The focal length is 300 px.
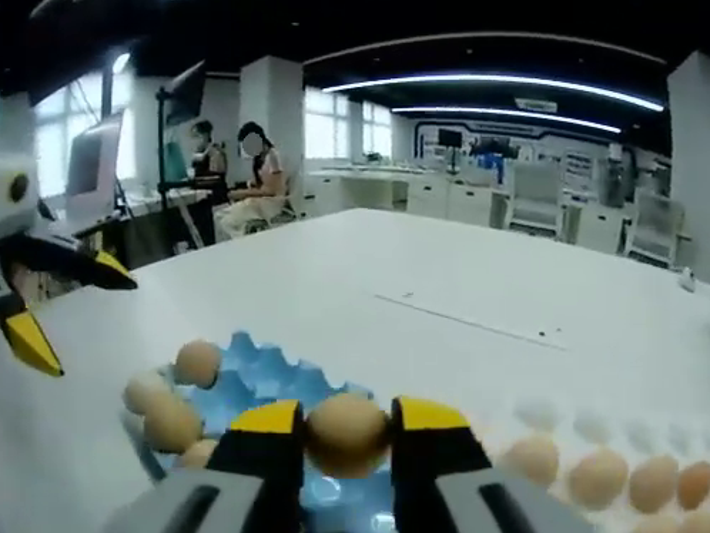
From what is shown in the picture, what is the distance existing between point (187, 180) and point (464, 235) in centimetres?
154.7

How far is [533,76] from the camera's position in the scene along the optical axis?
10.857 feet

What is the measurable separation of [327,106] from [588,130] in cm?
559.0

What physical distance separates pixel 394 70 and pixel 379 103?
164.3 centimetres

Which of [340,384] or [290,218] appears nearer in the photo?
[340,384]

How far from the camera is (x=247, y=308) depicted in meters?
0.388

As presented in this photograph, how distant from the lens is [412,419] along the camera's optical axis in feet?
0.294

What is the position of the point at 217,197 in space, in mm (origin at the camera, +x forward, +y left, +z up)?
(2294, 1158, 581)

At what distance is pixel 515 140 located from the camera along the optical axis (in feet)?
17.894

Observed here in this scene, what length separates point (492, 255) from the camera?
622mm

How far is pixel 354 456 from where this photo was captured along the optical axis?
0.093 m

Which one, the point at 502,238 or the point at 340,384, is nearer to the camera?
the point at 340,384

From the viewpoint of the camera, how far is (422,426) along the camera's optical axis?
8.4 centimetres

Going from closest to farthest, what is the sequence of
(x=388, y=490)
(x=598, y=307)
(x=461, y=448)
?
(x=461, y=448), (x=388, y=490), (x=598, y=307)

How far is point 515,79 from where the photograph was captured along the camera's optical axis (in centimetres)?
345.0

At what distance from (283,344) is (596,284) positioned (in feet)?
1.939

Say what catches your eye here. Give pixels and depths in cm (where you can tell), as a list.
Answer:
- white tray (592, 428)
- egg tray (263, 394): 19.3 cm

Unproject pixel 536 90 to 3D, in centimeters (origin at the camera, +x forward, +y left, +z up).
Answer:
(407.8, -338.5, 322.7)
